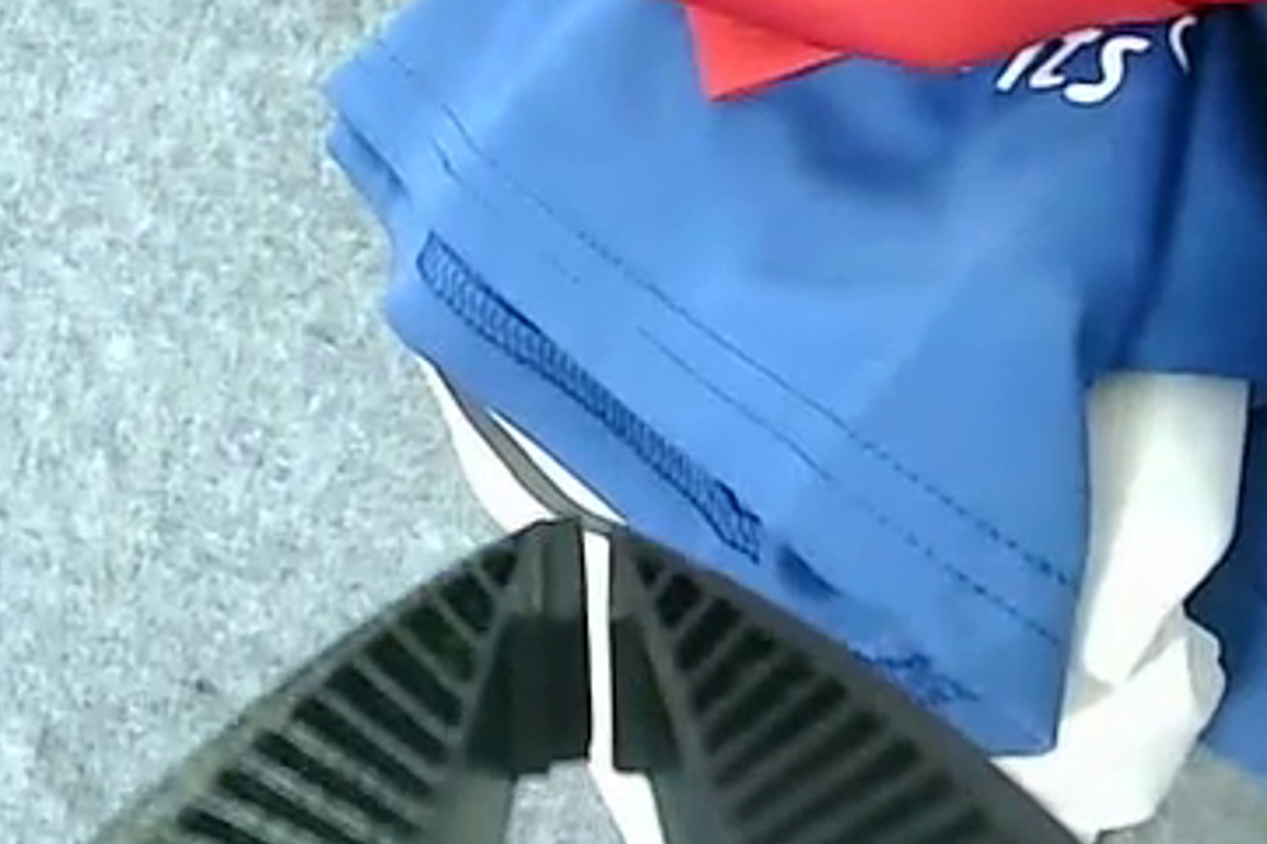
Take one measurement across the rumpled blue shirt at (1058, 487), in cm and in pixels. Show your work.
Physical span ≈ 10.0 cm
Endpoints: (1047, 745), (1080, 35)
Span in pixels = √((1080 - 1047)² + (745 - 35)²) = 711 px
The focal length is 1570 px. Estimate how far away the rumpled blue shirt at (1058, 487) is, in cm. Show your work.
Depth = focal length × physical span / span in pixels = 1570 × 10.0 / 711 = 22.1 cm
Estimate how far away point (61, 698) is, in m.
0.36
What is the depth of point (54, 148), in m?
0.38
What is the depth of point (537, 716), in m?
0.12
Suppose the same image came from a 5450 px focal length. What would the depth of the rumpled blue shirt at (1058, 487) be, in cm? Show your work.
Depth = focal length × physical span / span in pixels = 5450 × 10.0 / 711 = 76.7 cm
